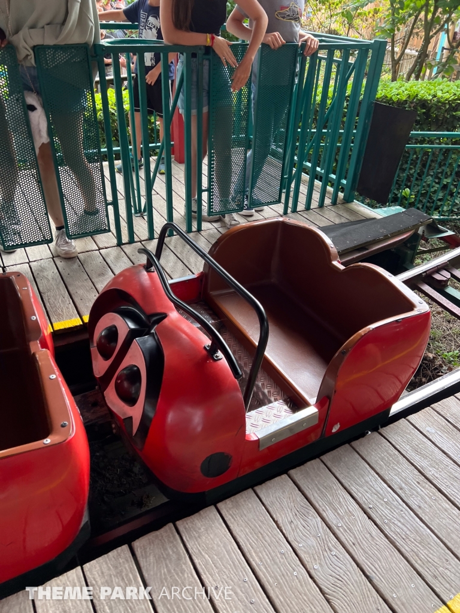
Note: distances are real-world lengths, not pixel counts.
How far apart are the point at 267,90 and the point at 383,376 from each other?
1.81 meters

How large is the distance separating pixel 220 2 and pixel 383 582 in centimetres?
255

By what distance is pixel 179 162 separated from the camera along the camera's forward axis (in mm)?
3883

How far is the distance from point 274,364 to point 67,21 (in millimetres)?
1691

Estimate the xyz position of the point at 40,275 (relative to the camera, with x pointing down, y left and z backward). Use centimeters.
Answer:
(-16, 98, -242)

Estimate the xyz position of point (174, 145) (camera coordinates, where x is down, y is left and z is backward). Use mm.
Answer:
(-1297, 445, -3754)

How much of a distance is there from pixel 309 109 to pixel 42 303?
1.98 metres

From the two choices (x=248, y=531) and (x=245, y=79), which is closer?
(x=248, y=531)

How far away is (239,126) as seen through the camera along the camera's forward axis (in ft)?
8.71

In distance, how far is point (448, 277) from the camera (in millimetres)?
2834

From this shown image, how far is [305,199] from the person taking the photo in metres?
3.41

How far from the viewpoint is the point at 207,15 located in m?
2.32

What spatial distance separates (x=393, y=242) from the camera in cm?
280

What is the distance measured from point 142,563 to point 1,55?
203 centimetres

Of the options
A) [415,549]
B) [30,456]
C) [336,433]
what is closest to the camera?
[30,456]

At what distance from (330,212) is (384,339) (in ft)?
6.47

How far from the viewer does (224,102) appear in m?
2.53

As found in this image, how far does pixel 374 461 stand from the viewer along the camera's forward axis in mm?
1707

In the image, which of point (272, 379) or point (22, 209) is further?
point (22, 209)

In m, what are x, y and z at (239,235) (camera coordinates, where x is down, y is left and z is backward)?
(-0.33, -0.05, -2.15)

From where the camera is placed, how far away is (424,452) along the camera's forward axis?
1761 millimetres

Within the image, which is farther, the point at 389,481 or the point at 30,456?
the point at 389,481

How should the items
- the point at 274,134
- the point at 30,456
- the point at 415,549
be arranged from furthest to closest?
the point at 274,134
the point at 415,549
the point at 30,456
